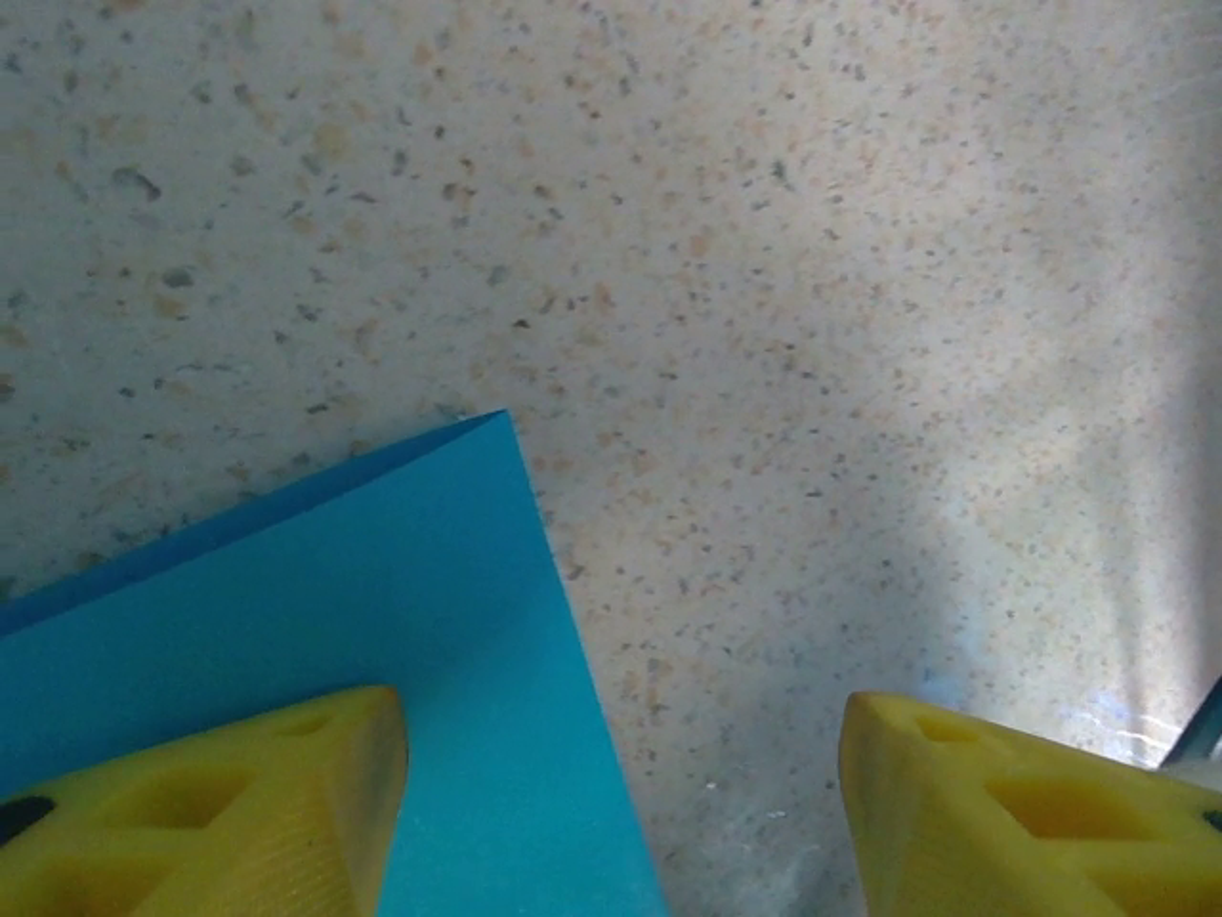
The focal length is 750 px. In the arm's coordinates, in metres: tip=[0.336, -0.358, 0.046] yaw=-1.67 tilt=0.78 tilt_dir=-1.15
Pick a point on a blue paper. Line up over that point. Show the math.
Blue paper: pixel (344, 612)
Going straight down, the gripper lands at: (510, 667)
Error right in the picture: about -0.024 m
Error up in the picture: about 0.014 m
Picture right, in the arm's axes = (cos(yaw), sin(yaw)) = (cos(-1.67), sin(-1.67)) = (-0.099, -0.995)
Picture up, in the arm's axes = (-sin(yaw), cos(yaw)) = (0.995, -0.099)
Move = error right * picture right + error up * picture up = -0.024 * (-0.099, -0.995) + 0.014 * (0.995, -0.099) = (0.016, 0.022) m
New position = tip + move = (0.336, -0.358) + (0.016, 0.022) = (0.352, -0.336) m
Distance to move = sqrt(0.016^2 + 0.022^2) = 0.027 m
Lined up to begin with (within 0.02 m)? 0.027 >= 0.02, so no
